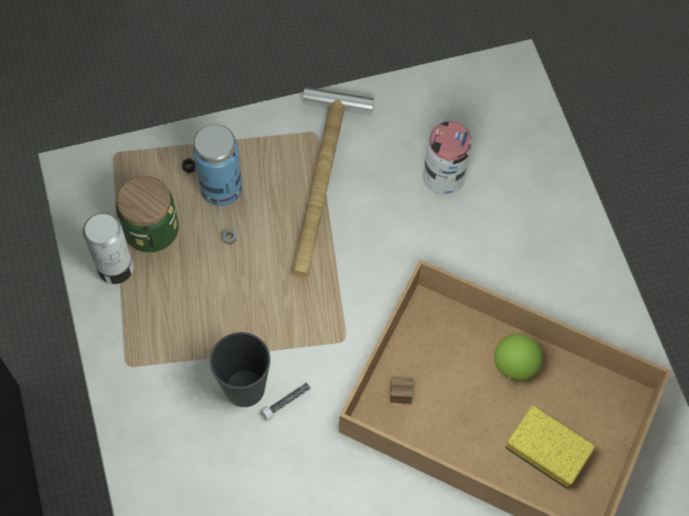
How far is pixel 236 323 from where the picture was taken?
177.6 centimetres

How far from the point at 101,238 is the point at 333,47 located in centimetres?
154.1

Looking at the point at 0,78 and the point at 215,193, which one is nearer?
the point at 215,193

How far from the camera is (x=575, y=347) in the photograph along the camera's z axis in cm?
174.0

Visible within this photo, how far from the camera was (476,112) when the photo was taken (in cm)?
194.0

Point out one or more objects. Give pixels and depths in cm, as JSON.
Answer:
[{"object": "sponge", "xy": [549, 446], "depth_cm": 167.3}, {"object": "cup", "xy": [241, 367], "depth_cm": 173.3}]

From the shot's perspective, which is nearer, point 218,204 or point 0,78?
point 218,204

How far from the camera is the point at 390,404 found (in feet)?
5.660

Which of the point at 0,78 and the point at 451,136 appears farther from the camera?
the point at 0,78

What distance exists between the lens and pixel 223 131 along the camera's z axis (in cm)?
175.0

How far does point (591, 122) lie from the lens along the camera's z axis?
3.022 meters

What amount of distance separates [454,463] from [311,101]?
61.4cm

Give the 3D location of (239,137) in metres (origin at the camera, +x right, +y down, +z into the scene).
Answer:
(-0.164, -0.189, 1.913)

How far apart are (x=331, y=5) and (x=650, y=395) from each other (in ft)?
5.653

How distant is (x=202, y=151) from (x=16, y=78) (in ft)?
4.865

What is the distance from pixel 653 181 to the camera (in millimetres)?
2954

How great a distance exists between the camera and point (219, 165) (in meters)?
1.746

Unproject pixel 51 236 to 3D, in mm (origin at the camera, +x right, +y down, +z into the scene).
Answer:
(-686, -49, 2863)
